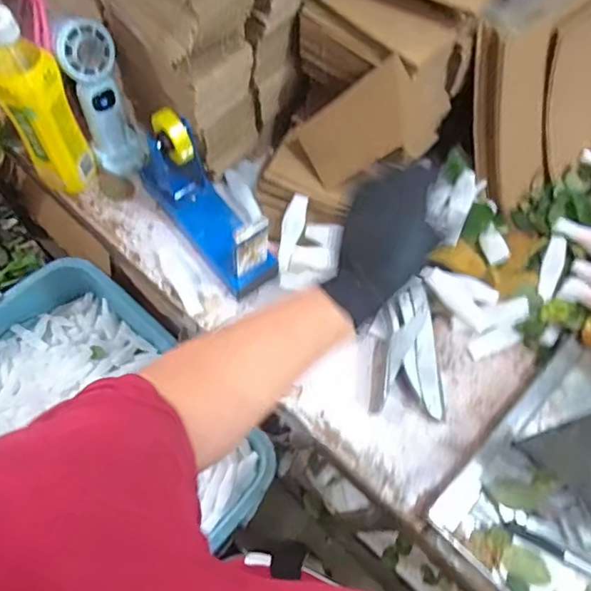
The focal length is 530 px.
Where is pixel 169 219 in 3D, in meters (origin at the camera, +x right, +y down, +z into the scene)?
(-0.159, -0.095, 0.664)

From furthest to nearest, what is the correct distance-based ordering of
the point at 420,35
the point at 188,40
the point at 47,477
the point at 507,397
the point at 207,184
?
the point at 207,184
the point at 507,397
the point at 420,35
the point at 188,40
the point at 47,477

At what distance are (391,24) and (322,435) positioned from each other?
42.9 centimetres

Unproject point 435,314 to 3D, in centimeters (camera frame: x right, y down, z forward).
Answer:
(16.5, 2.3, 63.1)

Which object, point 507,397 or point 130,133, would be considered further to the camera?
point 130,133

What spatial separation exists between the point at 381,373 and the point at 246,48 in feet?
1.223

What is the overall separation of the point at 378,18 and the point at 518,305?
0.347m

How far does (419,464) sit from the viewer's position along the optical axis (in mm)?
562

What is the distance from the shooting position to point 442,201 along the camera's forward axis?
650 millimetres

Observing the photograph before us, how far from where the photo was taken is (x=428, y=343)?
59.5 cm

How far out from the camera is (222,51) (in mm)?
534

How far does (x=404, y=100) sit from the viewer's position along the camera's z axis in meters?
0.553

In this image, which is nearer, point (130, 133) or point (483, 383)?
point (483, 383)

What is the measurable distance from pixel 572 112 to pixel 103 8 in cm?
56.5

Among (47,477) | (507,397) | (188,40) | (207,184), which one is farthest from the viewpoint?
(207,184)

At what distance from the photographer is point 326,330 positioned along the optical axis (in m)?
0.402

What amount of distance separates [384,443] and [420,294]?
0.560 ft

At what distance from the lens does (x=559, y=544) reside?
53.3 centimetres

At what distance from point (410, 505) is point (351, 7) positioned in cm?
51.2

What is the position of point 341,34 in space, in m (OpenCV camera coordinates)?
(0.046, -0.262, 0.553)

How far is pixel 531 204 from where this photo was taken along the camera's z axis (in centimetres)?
69.5

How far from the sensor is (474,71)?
59.5 cm

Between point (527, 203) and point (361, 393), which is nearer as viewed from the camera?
point (361, 393)
